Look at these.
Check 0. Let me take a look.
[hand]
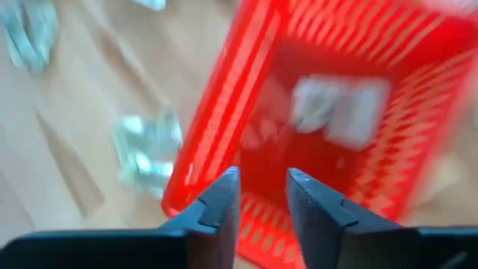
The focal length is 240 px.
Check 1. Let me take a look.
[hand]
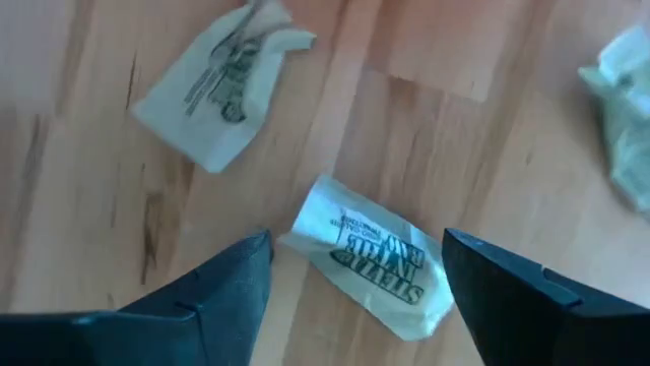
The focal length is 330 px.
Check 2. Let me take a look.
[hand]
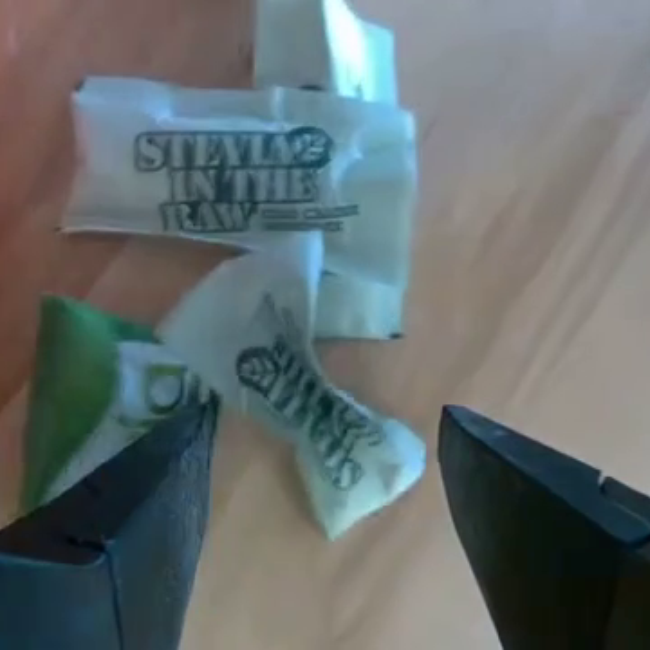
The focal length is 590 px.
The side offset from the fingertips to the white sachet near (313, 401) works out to 0.4 cm to the left.
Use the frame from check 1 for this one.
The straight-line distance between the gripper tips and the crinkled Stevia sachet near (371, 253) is 0.8 cm.
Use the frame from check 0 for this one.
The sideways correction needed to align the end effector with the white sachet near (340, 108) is 5.6 cm to the right.
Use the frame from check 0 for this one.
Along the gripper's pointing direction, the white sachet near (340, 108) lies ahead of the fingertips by 6.6 cm.
